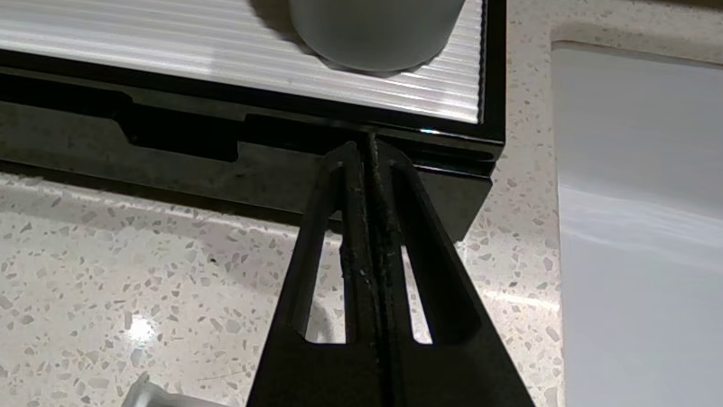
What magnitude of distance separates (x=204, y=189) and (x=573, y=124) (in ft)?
0.82

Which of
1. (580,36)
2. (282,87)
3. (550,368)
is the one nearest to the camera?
(282,87)

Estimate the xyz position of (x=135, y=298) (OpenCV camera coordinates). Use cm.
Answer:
(-8.6, 3.6, 21.7)

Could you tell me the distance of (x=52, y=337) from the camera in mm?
206

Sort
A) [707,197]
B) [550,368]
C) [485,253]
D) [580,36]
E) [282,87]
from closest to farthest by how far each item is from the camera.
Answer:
[282,87]
[550,368]
[485,253]
[580,36]
[707,197]

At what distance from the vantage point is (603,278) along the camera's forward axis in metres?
0.40

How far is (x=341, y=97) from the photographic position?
0.19 metres

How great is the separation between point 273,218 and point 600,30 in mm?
215

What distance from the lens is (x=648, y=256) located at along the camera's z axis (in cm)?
41.4

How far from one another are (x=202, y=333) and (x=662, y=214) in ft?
1.14

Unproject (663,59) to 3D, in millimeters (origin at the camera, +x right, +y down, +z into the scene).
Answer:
(168, -81, 337)

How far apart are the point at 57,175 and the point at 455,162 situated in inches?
6.65

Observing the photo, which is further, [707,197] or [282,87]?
[707,197]

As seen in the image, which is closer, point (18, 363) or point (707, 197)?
point (18, 363)

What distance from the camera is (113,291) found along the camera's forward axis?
217 mm

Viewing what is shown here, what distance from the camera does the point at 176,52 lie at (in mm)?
197

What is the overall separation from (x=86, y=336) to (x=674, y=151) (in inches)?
14.20

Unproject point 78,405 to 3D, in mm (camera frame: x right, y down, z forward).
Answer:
(-97, 70, 195)

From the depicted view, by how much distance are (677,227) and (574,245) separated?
0.257ft

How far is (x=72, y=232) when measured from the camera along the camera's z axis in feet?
0.75

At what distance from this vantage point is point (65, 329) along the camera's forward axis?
8.19 inches

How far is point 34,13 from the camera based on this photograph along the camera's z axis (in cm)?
20.1

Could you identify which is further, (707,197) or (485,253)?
(707,197)
